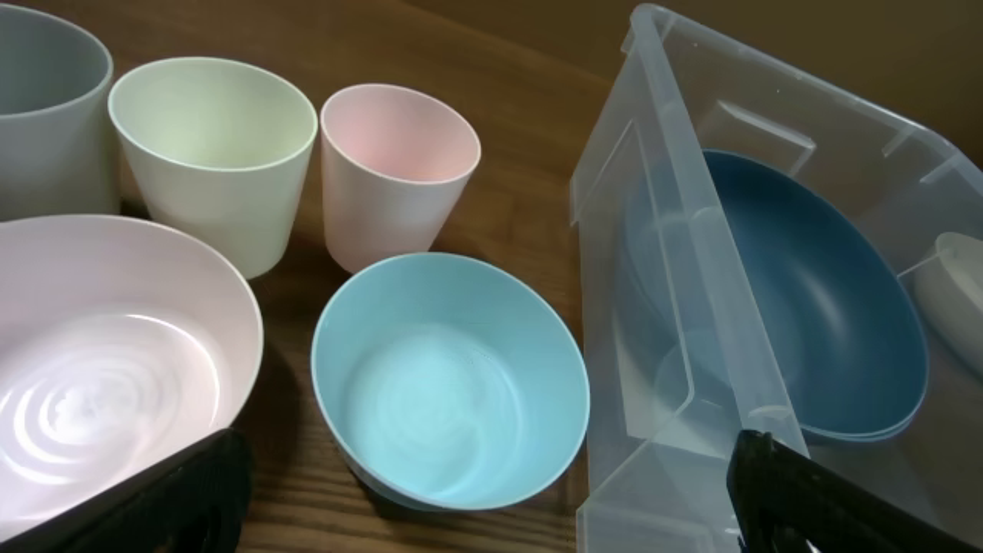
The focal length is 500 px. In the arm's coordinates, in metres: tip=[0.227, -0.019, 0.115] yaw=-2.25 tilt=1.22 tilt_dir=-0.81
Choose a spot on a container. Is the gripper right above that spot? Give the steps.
Container: at (851, 160)
Where the gripper would land: below the image
Gap right in the image ≈ 0.311 m
Gap up in the image ≈ 0.296 m
Image right, in the arm's axes = (cos(yaw), sin(yaw)) = (cos(-2.25), sin(-2.25)) = (-0.628, -0.778)
Image up, in the arm's axes = (-sin(yaw), cos(yaw)) = (0.778, -0.628)
Move = gap right * image right + gap up * image up = 0.311 * (-0.628, -0.778) + 0.296 * (0.778, -0.628) = (0.035, -0.428) m
Target = tip + move = (0.227, -0.019) + (0.035, -0.428) = (0.262, -0.447) m
Length of the move = sqrt(0.035^2 + (-0.428)^2) = 0.429 m
Lined up (within 0.02 m)? 0.429 >= 0.02, so no
